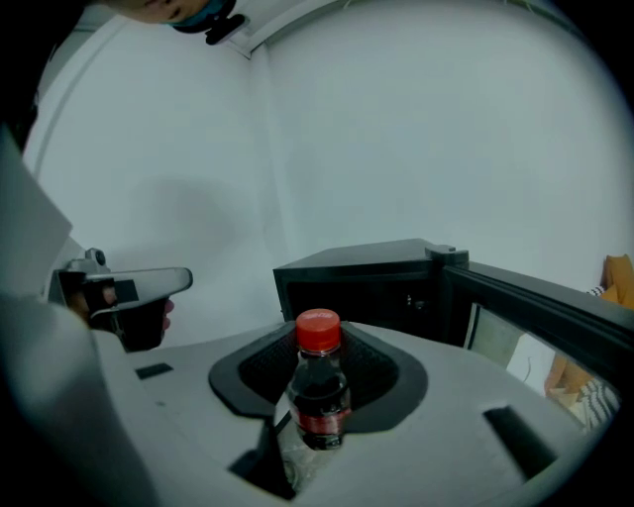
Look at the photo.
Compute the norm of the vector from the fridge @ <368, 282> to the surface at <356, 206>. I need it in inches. 15.1 inches
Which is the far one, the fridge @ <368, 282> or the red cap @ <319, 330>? the fridge
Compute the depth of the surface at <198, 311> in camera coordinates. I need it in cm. 42.8 centimetres
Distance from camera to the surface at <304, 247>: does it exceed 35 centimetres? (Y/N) Y
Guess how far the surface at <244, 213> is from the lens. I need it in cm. 65.9 centimetres
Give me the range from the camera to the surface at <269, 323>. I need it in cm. 68.8 centimetres
